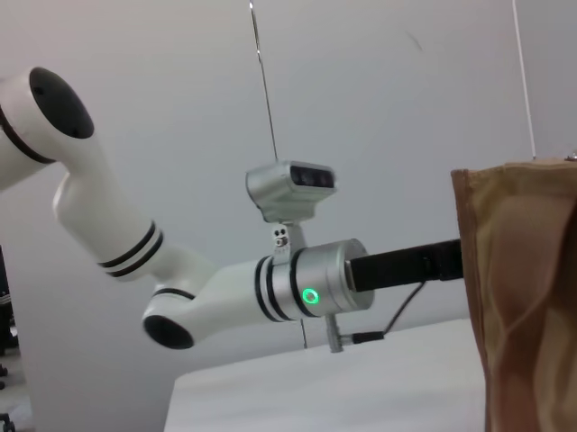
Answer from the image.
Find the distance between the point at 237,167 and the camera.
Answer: around 81 centimetres
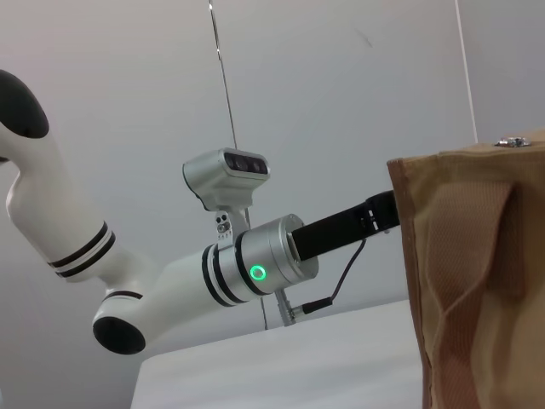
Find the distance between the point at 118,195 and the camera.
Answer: around 79 centimetres
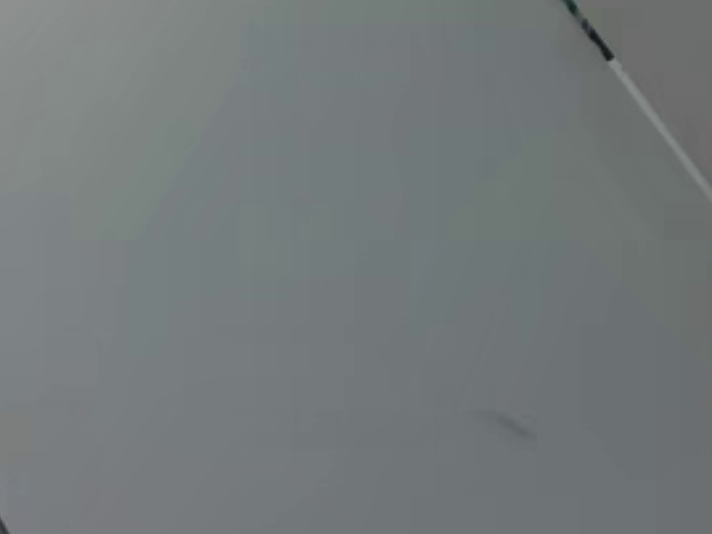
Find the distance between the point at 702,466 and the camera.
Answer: around 81 centimetres
